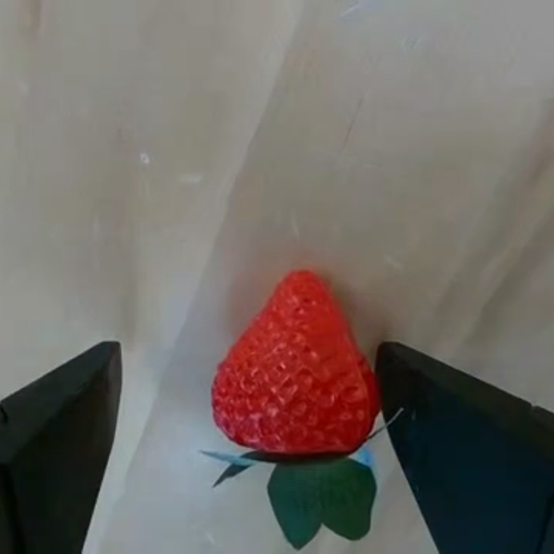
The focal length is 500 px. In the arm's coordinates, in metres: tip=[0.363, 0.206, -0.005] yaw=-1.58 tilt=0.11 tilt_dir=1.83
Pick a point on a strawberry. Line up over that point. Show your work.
Strawberry: pixel (293, 370)
Where the gripper would land: (260, 368)
Offset right in the picture ≈ 0.006 m
Offset up in the picture ≈ 0.012 m
Picture right, in the arm's axes = (cos(yaw), sin(yaw)) = (cos(-1.58), sin(-1.58)) = (-0.009, -1.000)
Picture up, in the arm's axes = (-sin(yaw), cos(yaw)) = (1.000, -0.009)
Move = offset right × picture right + offset up × picture up = 0.006 × (-0.009, -1.000) + 0.012 × (1.000, -0.009) = (0.012, -0.006) m
New position = tip + move = (0.363, 0.206) + (0.012, -0.006) = (0.375, 0.200) m
Distance to move = √(0.012² + (-0.006)²) = 0.013 m
Lined up already (within 0.02 m)? 0.013 < 0.02, so yes
